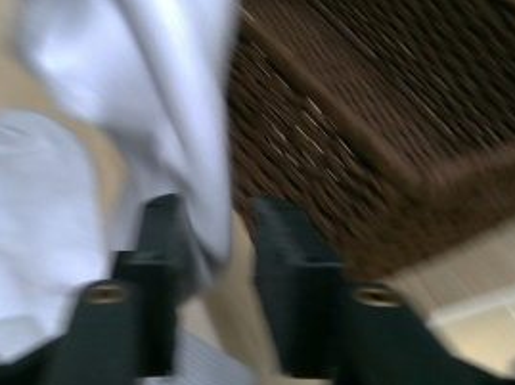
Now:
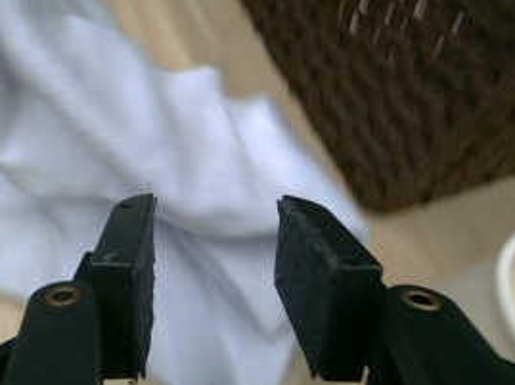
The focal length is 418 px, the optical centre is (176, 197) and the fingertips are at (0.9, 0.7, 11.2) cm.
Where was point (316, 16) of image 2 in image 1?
[252, 149]
